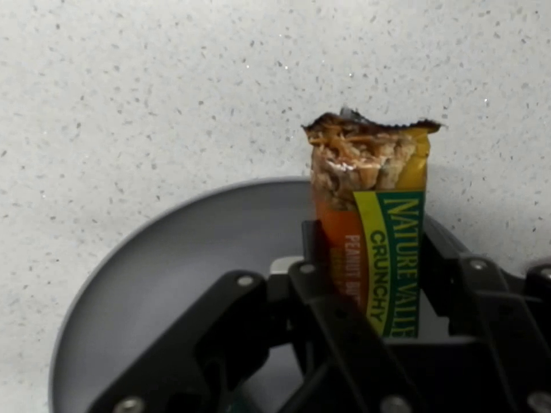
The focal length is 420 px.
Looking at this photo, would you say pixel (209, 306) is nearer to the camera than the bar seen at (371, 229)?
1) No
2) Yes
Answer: 2
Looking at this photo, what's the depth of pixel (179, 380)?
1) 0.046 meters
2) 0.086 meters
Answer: 2
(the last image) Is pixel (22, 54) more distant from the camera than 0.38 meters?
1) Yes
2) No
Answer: 2
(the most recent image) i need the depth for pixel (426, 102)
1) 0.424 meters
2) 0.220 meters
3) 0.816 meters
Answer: 2
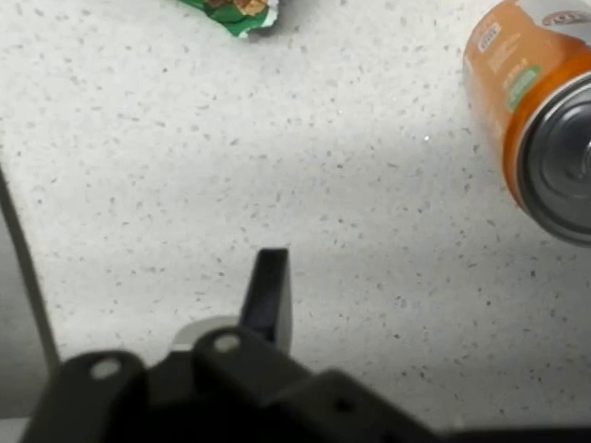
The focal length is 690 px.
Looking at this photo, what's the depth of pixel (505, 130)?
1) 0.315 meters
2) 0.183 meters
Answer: 2
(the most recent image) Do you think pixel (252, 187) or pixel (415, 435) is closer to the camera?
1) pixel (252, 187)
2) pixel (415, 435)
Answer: 2
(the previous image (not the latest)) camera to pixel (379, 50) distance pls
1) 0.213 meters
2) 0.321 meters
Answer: 1
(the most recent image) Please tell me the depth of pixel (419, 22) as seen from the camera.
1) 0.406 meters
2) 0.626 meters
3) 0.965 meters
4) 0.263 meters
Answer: 4
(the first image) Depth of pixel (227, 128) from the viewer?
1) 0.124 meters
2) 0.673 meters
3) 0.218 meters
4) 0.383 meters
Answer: 3
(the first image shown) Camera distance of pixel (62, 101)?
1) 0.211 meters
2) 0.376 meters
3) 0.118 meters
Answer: 1
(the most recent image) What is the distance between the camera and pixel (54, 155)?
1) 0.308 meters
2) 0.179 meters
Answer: 1
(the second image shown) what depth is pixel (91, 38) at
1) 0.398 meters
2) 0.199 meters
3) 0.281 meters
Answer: 3
